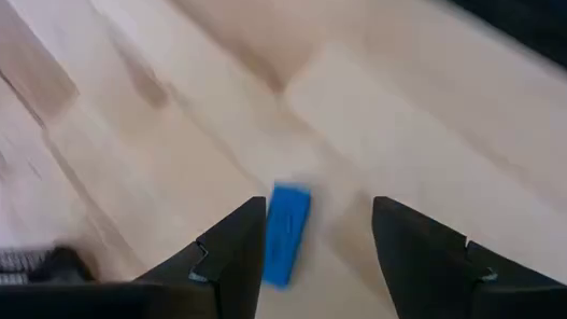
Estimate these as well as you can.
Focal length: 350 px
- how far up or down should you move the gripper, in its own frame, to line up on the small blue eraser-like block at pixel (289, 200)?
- down by 0.028 meters
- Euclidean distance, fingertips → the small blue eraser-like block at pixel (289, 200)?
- about 0.070 meters
